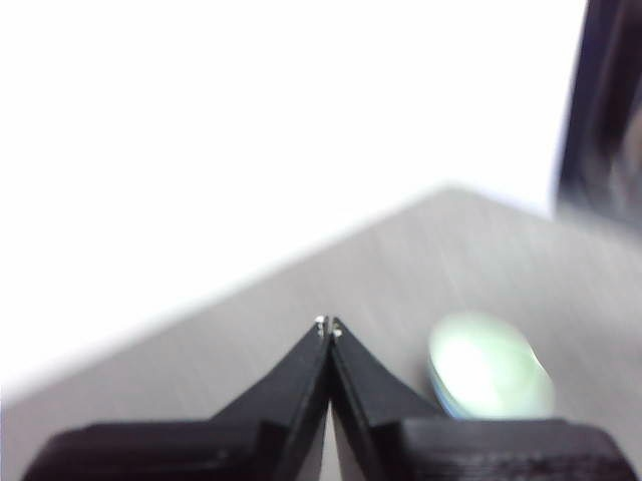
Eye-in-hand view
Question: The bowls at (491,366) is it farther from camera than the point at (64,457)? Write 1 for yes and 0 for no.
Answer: 1

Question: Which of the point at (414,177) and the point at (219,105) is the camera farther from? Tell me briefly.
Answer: The point at (414,177), by depth.

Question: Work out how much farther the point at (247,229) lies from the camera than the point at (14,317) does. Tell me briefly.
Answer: About 211mm further away.

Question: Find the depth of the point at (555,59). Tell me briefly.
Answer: I'd say 1141mm.

